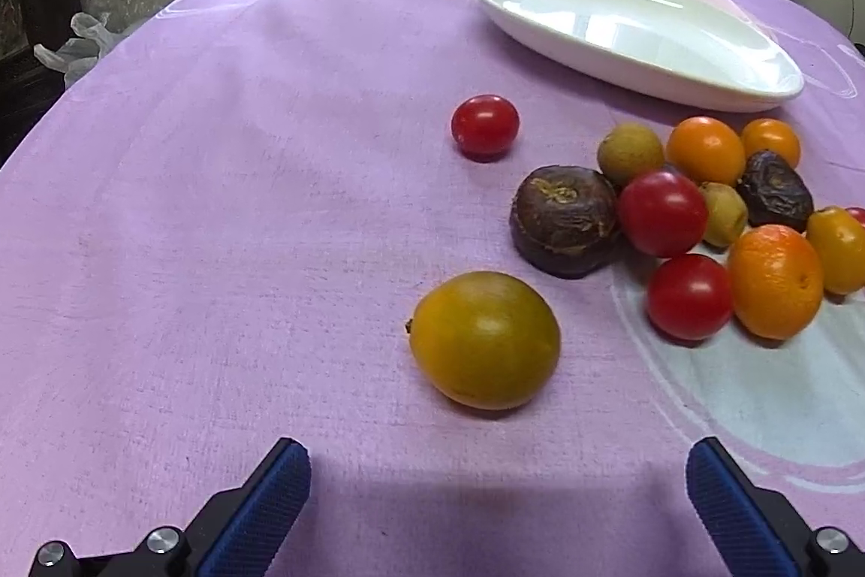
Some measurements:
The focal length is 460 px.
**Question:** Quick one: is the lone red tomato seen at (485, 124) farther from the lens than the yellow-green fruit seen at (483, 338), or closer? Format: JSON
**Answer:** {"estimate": "farther"}

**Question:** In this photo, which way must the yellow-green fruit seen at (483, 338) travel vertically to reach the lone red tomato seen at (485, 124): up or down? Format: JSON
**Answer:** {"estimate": "up"}

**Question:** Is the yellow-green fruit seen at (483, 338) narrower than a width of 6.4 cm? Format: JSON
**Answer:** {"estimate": true}

